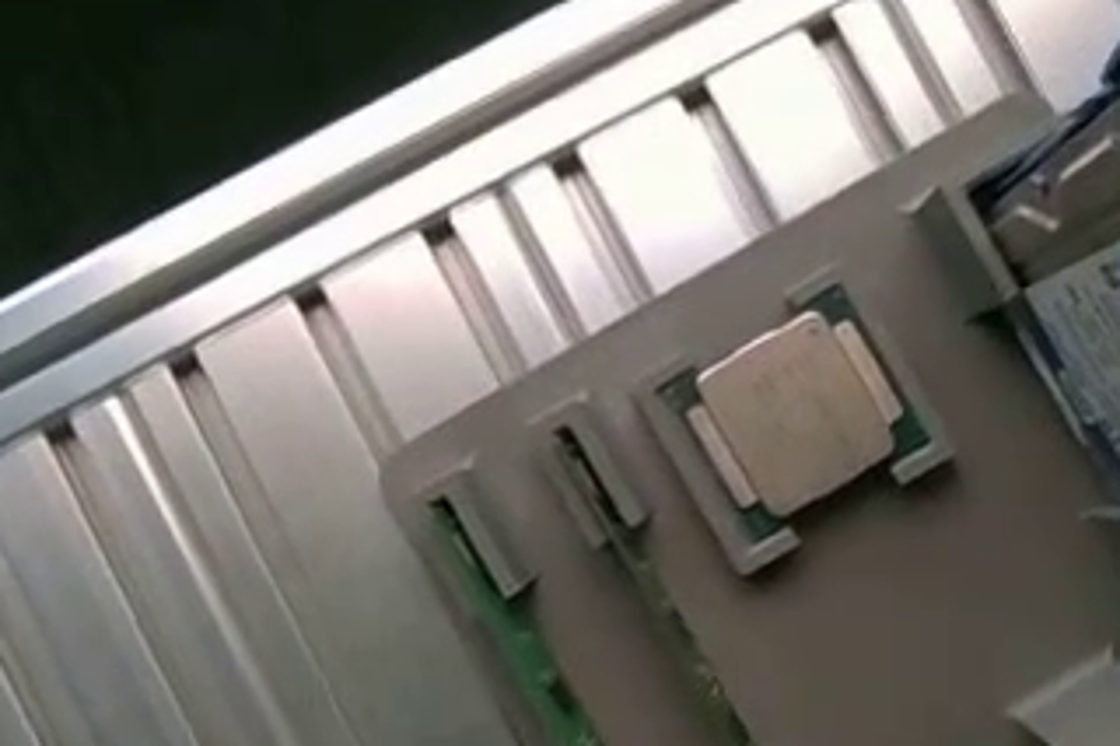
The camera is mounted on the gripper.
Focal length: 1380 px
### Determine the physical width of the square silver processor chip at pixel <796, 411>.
I'd say 5.0 cm.

